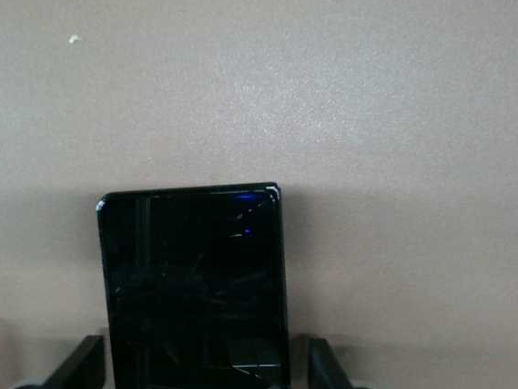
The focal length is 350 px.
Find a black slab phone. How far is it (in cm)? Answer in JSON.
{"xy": [193, 256], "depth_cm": 13.2}
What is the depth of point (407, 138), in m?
0.13
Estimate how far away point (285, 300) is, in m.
0.13
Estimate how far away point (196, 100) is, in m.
0.14
